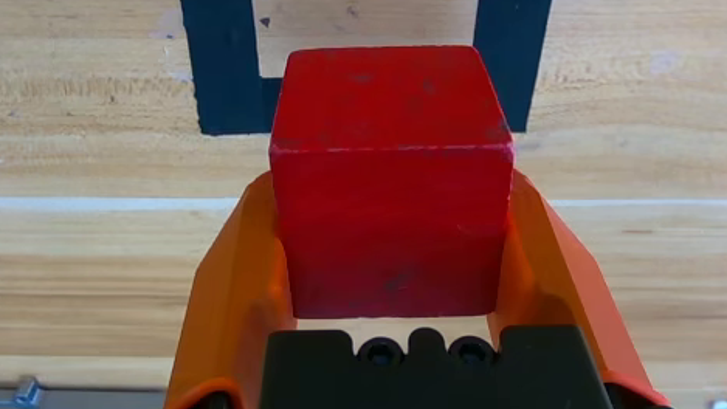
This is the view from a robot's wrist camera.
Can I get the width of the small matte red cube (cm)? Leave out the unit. 3.9
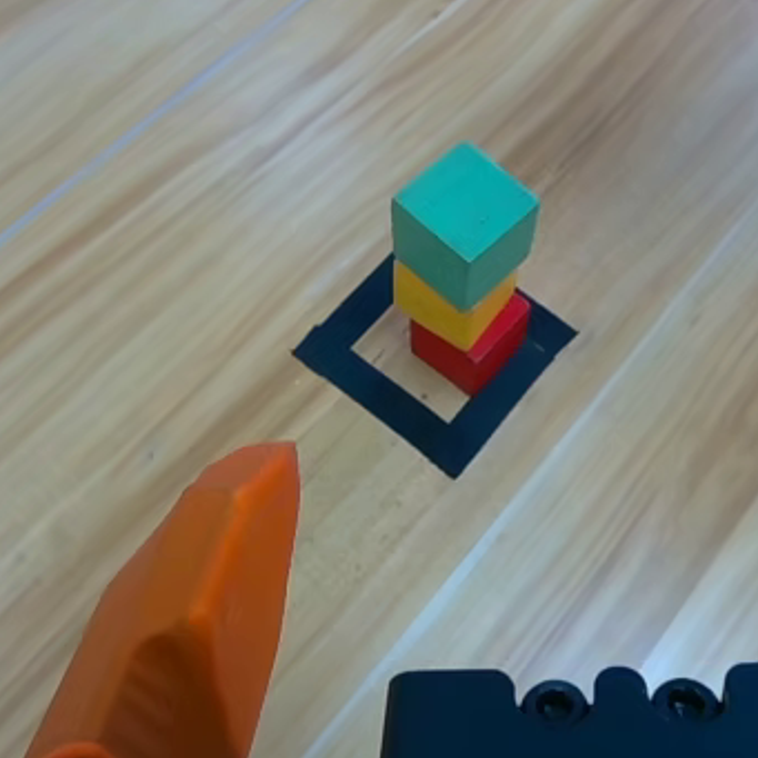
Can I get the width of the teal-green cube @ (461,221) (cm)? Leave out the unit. 5.4
